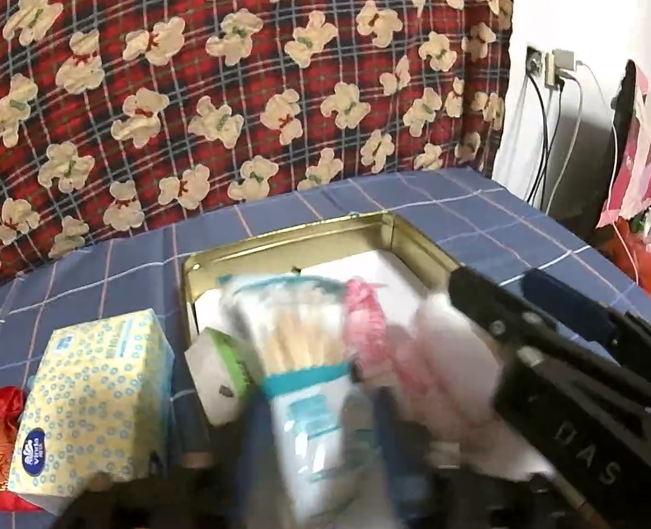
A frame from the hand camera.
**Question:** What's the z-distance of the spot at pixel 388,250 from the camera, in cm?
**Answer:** 32.7cm.

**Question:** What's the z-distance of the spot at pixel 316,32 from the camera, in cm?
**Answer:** 37.3cm.

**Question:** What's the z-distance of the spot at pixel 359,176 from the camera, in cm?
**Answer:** 53.2cm.

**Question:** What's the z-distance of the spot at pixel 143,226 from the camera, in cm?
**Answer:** 41.3cm.

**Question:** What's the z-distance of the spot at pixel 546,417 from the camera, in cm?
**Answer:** 5.9cm.

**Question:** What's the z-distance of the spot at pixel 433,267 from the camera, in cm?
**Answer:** 27.1cm.

